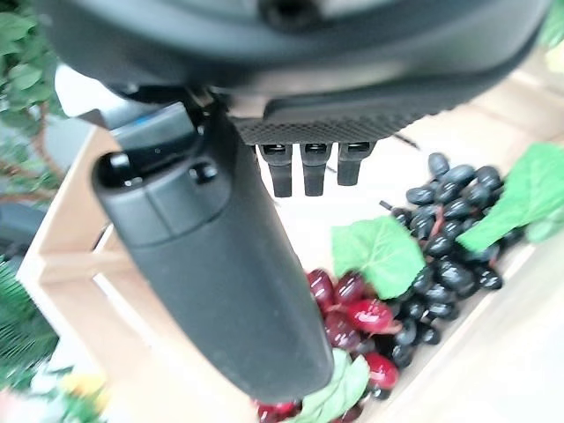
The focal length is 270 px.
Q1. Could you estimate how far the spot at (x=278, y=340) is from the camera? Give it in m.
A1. That's 0.071 metres.

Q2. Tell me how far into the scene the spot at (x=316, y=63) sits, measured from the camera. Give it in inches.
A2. 1.7 inches from the camera.

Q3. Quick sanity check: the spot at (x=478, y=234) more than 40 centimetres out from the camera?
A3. nope

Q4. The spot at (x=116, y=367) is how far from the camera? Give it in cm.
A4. Approximately 23.4 centimetres.

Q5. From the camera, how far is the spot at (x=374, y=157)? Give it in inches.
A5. 9.8 inches or so.

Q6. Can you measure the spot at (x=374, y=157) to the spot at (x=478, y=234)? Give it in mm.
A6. 111 millimetres or so.

